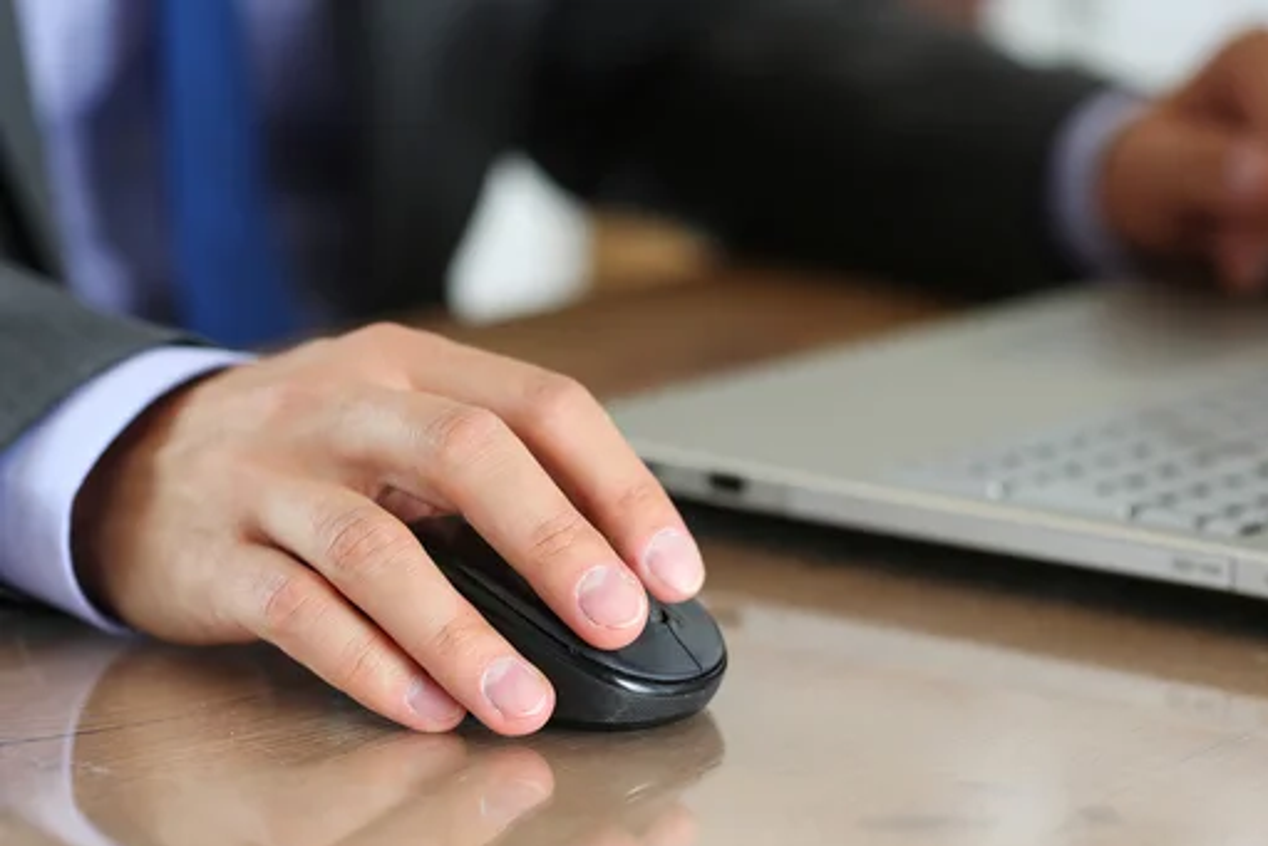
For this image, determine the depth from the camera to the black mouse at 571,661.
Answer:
2.7 feet
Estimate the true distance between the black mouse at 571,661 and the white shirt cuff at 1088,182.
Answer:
2.1 feet
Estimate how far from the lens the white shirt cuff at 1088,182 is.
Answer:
4.7 feet
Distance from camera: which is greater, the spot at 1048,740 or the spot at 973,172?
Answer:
The spot at 973,172
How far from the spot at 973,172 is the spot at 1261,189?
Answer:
0.6 feet
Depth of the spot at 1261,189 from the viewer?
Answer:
4.4 feet
